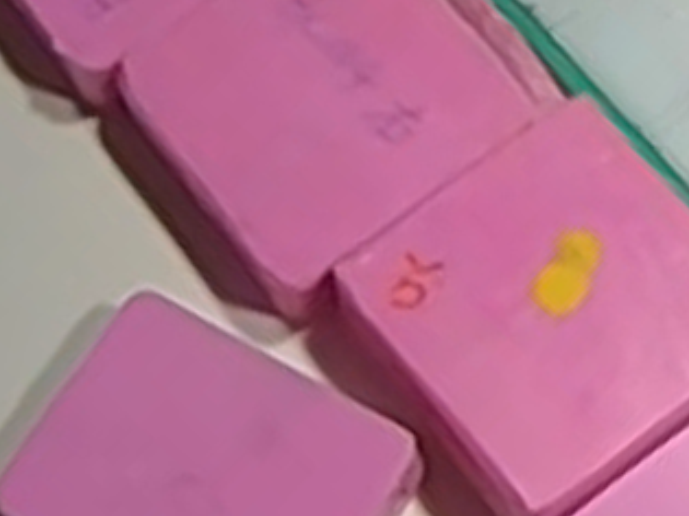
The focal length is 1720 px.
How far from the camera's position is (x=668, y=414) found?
336 millimetres

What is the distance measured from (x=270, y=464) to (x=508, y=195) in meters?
0.074

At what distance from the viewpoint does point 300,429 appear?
342 millimetres

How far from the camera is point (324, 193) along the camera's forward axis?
360 millimetres

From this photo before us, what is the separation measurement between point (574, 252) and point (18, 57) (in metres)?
0.137

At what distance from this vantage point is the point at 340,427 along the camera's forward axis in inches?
13.46

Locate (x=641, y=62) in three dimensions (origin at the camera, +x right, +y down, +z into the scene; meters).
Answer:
(0.067, -0.044, 0.383)

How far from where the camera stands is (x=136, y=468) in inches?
13.51

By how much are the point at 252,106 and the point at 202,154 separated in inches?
0.59

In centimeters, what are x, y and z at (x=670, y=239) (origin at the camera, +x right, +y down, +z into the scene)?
(6.7, -0.4, 34.9)

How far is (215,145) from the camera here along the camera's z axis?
36.9 cm

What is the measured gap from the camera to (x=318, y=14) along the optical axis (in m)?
0.376

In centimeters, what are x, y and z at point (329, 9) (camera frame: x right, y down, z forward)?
(-0.3, -5.4, 37.7)

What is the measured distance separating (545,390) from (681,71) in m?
0.090

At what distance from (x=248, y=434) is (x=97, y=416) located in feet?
0.102

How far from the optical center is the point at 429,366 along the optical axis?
338mm

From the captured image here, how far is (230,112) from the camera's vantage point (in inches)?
14.60
